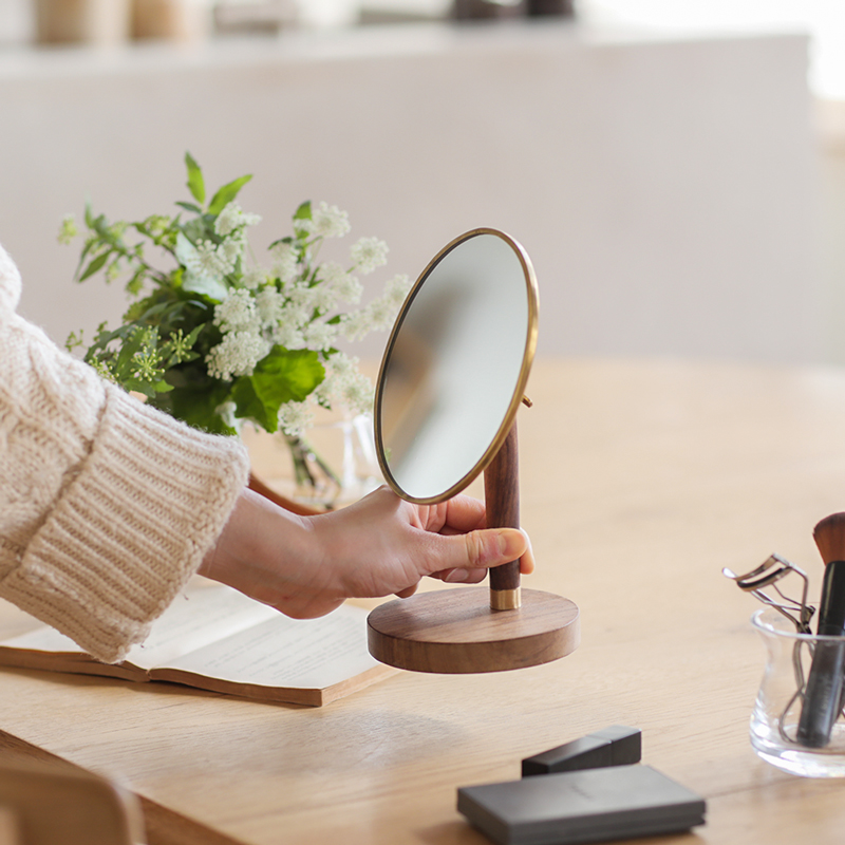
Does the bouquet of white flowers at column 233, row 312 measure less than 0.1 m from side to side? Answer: No.
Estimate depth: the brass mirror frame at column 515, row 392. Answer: 97.2 cm.
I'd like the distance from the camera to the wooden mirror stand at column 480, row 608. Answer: 105.0 cm.
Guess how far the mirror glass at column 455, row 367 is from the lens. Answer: 103.7 cm.
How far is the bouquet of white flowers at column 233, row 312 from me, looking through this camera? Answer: 115.6 cm.
